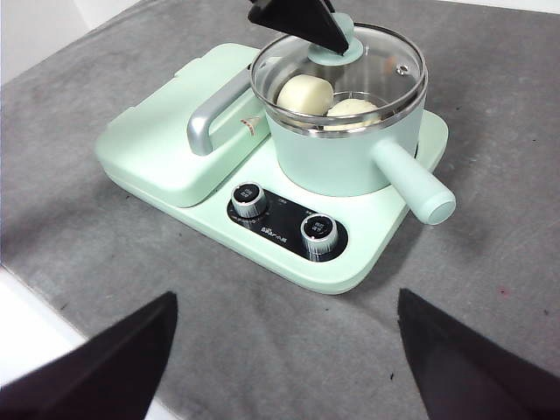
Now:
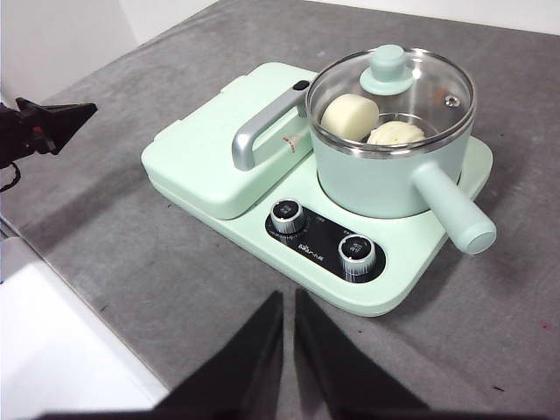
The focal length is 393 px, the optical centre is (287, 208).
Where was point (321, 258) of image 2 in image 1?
[284, 240]
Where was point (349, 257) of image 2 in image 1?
[312, 237]
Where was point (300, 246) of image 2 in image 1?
[263, 229]
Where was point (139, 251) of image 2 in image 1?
[98, 246]
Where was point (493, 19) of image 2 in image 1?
out of view
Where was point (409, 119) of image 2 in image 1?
[363, 96]
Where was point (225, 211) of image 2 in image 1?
[184, 198]
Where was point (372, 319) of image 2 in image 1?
[337, 296]
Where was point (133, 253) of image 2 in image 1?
[92, 248]
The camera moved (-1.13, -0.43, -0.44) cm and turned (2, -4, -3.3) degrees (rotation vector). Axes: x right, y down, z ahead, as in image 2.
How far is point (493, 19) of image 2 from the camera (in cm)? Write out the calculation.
Same point in image 1: out of view, so can't triangulate
Estimated depth ≈ 72.0 cm
